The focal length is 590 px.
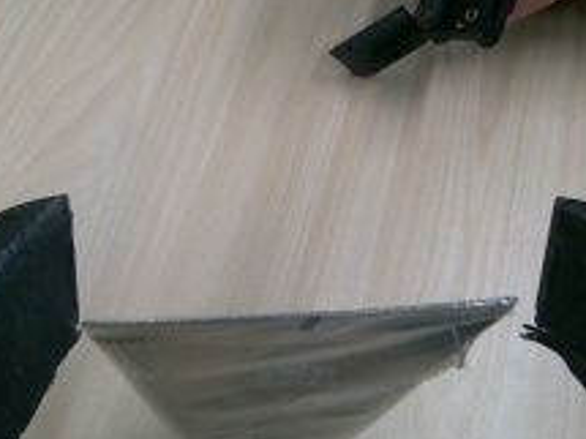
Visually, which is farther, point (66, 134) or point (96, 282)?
point (66, 134)

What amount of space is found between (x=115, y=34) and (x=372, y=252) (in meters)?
0.17

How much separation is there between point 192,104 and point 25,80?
0.08 meters

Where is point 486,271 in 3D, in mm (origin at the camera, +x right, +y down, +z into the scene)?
(80, 21, 254)

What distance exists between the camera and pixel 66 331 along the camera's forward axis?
94 mm

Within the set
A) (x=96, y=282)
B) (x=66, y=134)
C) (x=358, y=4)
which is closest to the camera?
(x=96, y=282)

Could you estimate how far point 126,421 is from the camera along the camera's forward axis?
0.21 m

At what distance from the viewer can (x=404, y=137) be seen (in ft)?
0.92

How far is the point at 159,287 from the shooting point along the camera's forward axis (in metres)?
0.23

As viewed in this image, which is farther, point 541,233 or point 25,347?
point 541,233

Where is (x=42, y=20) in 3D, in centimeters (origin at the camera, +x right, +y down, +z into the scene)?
(-12.8, -10.1, 28.8)

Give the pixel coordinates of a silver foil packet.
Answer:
(279, 388)

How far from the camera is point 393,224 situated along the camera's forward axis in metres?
0.26

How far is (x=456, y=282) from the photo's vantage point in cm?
25.0

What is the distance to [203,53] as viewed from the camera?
29.1cm

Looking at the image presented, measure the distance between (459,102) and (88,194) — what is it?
0.18 m

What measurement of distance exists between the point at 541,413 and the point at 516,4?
176mm

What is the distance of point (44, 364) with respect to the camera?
0.09m
